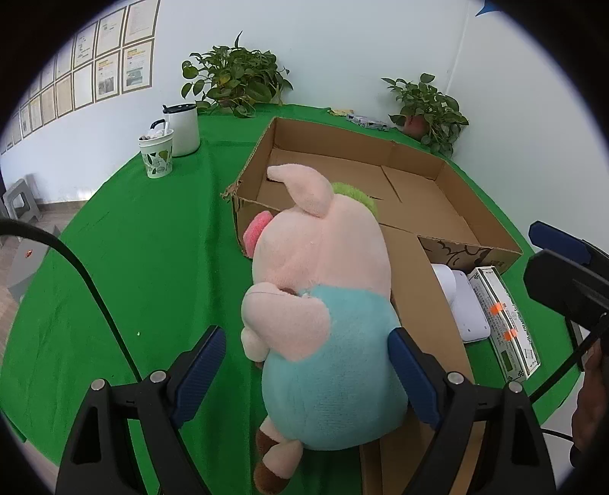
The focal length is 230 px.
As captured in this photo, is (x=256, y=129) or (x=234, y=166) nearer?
(x=234, y=166)

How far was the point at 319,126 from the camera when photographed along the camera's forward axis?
1.390 feet

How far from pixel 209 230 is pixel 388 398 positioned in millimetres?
263

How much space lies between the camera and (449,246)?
0.759ft

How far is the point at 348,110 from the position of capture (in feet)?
3.198

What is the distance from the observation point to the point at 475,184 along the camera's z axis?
733 millimetres

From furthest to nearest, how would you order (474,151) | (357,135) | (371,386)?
(474,151) → (357,135) → (371,386)

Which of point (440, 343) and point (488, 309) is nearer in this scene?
point (440, 343)

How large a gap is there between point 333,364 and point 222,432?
0.120 metres

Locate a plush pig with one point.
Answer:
[324,286]

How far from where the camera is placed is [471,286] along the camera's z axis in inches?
9.78

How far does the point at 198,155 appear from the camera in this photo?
417mm

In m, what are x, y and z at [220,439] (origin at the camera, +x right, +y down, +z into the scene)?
(-0.064, 0.134, 0.129)

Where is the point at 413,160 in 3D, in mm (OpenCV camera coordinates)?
(249, -234, 459)

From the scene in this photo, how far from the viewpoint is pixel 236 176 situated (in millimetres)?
376

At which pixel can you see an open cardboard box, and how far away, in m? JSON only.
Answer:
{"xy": [381, 152], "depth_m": 0.452}

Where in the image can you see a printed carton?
[506,316]

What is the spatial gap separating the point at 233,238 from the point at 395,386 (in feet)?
0.774

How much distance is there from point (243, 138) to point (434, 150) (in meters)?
0.822

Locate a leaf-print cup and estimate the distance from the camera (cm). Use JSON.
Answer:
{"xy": [155, 155], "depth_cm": 31.2}

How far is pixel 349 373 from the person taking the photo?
9.4 centimetres

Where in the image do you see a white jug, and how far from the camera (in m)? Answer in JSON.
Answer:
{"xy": [182, 130], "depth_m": 0.373}
